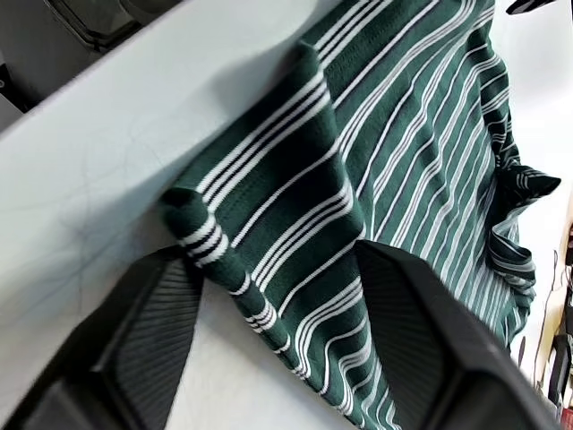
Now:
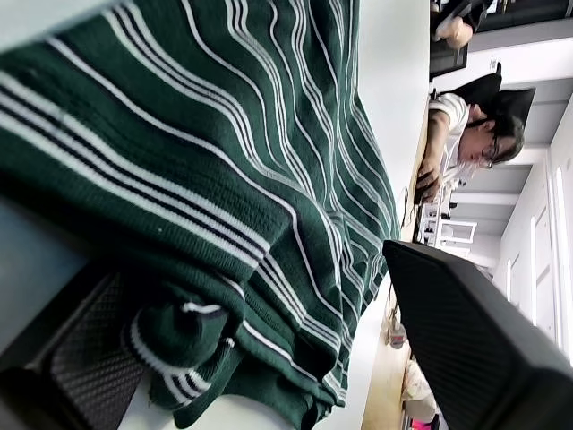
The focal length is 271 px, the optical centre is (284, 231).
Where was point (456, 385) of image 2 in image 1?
on the gripper
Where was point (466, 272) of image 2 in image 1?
on the gripper
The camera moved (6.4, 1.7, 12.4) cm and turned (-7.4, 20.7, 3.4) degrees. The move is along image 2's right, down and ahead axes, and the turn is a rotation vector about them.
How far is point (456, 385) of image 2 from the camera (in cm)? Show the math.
Match in image 1: it moves with the camera, so can't triangulate
Depth ~ 6.6 cm
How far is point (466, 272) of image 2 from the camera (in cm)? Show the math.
Match in image 1: it moves with the camera, so can't triangulate
Depth ~ 6.6 cm
